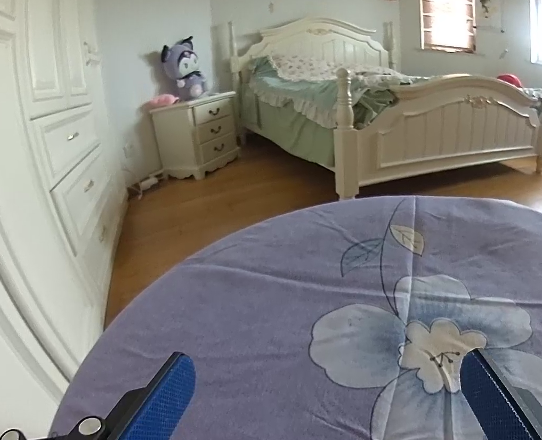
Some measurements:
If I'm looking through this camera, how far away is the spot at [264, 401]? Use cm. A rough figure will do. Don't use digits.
Seventeen centimetres
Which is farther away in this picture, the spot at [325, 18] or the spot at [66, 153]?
The spot at [325, 18]
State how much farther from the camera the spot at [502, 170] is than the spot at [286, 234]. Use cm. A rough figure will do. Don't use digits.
One hundred sixty-two centimetres
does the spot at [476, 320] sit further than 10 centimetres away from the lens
Yes
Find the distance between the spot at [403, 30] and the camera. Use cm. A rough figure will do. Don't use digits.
Three hundred twenty-two centimetres
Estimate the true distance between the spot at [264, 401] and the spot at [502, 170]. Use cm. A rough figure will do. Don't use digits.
Two hundred forty-eight centimetres
